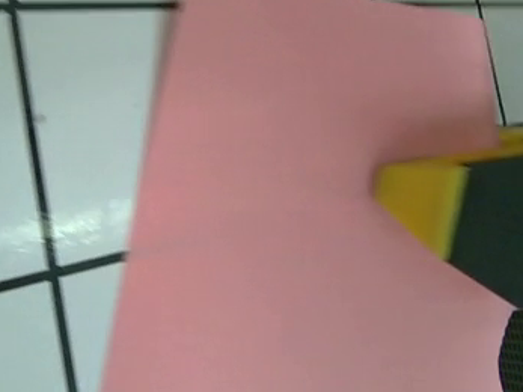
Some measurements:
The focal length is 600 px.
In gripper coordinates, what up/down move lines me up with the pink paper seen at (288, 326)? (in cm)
11.3 centimetres down

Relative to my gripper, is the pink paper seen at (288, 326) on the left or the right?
right

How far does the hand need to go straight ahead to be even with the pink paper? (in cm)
about 11.3 centimetres

